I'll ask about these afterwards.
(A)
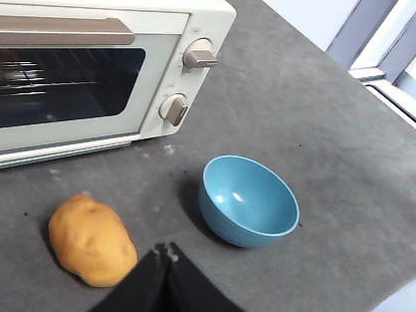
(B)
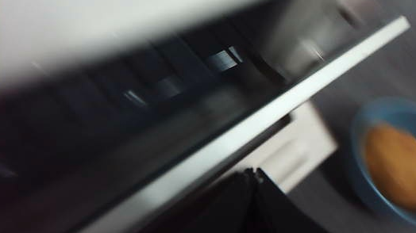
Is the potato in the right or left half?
Right
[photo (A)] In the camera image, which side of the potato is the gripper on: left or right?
Right
